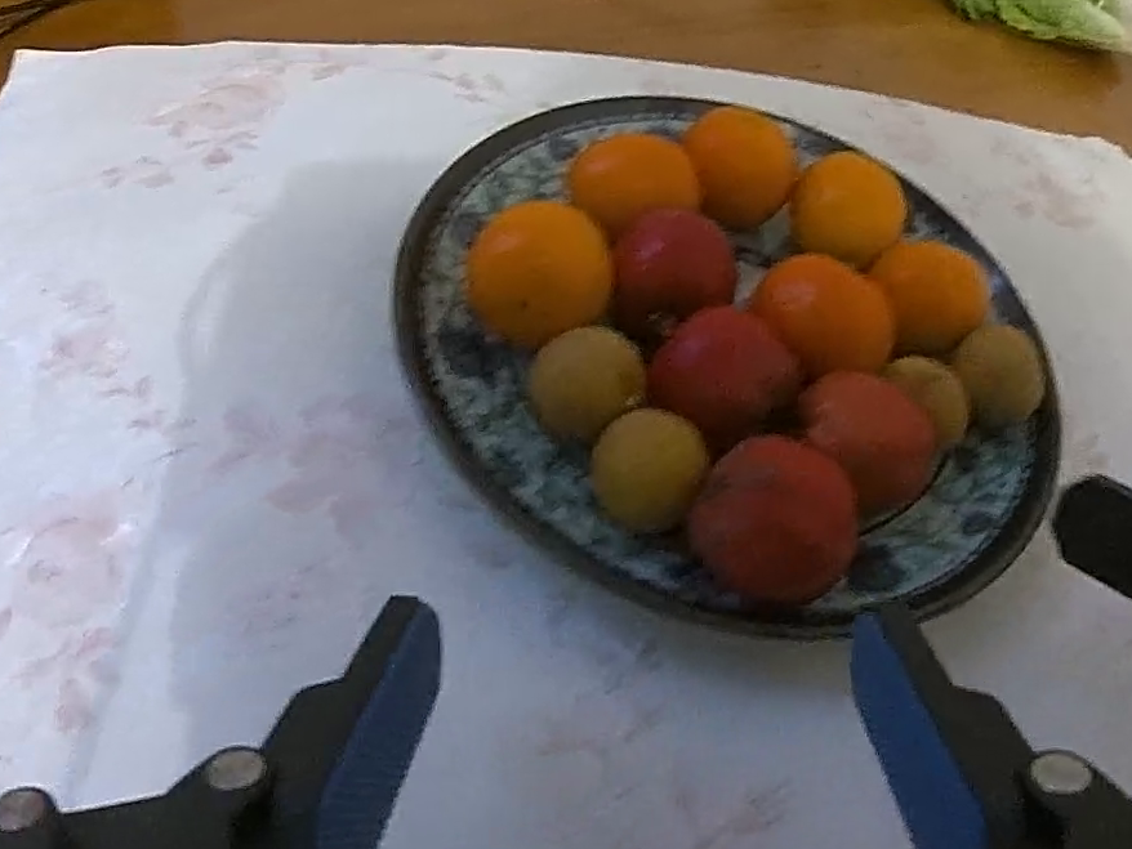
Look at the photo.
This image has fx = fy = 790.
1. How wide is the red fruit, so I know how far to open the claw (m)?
0.030 m.
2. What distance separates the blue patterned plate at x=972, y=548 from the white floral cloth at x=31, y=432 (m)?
0.226 m.
